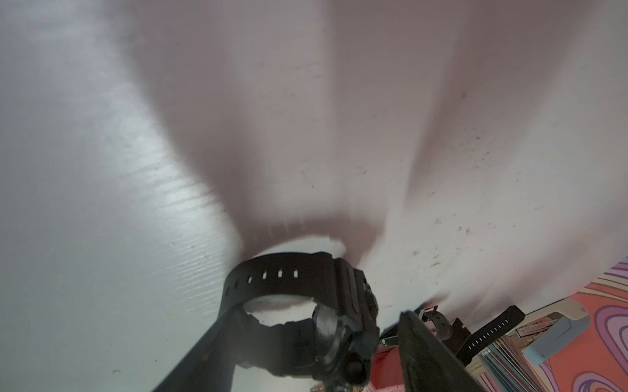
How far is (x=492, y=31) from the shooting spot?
0.074 metres

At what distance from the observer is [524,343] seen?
0.466 meters

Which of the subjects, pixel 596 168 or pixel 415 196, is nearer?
pixel 415 196

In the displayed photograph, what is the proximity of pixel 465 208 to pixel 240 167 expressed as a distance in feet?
0.424

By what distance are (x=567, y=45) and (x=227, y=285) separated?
0.162 metres

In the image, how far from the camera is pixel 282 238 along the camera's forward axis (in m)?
0.112

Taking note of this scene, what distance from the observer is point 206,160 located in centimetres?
7.5

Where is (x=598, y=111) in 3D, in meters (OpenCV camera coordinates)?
(0.141, -0.039, 0.116)

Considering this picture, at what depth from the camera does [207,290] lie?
12.2cm

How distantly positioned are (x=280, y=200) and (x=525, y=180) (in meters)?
0.145

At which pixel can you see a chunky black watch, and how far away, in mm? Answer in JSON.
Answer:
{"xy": [345, 312], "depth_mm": 115}

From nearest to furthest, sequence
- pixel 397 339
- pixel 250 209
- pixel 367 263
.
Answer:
1. pixel 250 209
2. pixel 367 263
3. pixel 397 339

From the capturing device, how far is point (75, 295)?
0.099 metres

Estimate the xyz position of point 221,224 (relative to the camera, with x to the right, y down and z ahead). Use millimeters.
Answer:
(-37, 11, 96)

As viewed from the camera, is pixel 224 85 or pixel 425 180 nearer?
pixel 224 85

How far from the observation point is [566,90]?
100mm

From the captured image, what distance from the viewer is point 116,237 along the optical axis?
0.086 metres

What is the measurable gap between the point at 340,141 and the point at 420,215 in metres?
0.074
